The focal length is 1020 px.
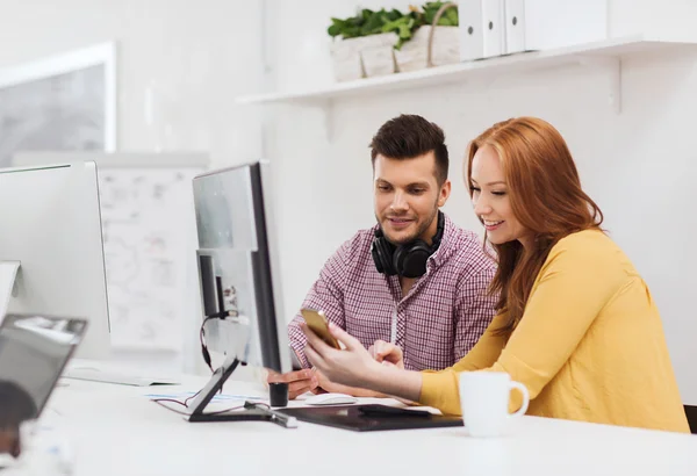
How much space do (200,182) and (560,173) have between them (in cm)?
67

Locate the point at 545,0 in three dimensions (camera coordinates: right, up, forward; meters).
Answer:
(0.53, 0.64, 2.73)

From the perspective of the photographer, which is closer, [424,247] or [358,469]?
[358,469]

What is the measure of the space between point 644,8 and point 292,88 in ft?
5.77

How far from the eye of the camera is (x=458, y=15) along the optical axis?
3.05 meters

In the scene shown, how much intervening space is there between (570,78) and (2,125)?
119 inches

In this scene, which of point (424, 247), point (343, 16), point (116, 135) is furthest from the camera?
point (116, 135)

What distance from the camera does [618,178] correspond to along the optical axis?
286 cm

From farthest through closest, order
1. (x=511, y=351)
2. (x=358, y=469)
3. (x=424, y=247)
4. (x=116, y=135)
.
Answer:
(x=116, y=135)
(x=424, y=247)
(x=511, y=351)
(x=358, y=469)

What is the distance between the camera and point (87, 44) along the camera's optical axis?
4809 mm

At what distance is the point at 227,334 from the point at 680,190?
1.47m

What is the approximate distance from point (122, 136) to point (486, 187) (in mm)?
3081

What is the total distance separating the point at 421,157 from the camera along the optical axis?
8.40 ft

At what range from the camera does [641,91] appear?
2.79 meters

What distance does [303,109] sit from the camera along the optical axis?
406cm

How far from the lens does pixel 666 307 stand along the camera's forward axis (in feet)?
9.02

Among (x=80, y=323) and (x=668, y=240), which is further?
(x=668, y=240)

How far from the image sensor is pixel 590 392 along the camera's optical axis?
6.04ft

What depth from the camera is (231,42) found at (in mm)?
4379

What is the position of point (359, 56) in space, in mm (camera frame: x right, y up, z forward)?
(37, 612, 3439)

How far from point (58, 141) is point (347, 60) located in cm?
191

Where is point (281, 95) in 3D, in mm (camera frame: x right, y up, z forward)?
(-247, 526, 3777)

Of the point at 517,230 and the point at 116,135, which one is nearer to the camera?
the point at 517,230
